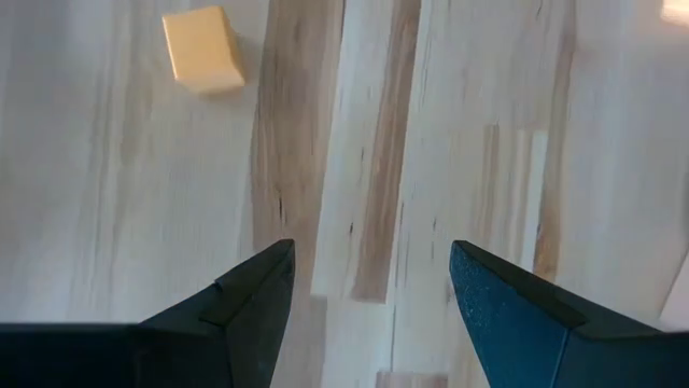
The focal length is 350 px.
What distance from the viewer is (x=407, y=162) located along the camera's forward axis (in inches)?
7.93

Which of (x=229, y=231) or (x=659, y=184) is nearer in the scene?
(x=229, y=231)

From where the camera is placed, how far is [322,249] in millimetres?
197

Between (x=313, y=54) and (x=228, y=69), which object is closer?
(x=228, y=69)

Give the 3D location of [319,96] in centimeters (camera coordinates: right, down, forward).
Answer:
(-1.6, -5.7, 19.8)

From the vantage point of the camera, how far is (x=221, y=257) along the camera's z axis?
0.192m

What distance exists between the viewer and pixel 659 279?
213 mm

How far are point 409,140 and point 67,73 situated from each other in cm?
19.1

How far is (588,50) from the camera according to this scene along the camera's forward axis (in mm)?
210

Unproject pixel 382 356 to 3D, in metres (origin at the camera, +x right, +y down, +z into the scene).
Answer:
(0.020, 0.091, 0.200)

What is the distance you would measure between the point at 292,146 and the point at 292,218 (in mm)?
41

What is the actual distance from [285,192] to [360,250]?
53 millimetres

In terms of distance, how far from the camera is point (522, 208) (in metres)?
0.207

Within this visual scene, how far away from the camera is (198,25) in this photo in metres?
0.165

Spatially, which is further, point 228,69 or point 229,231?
point 229,231

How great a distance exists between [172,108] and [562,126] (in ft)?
0.744

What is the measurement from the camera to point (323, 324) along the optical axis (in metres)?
0.197
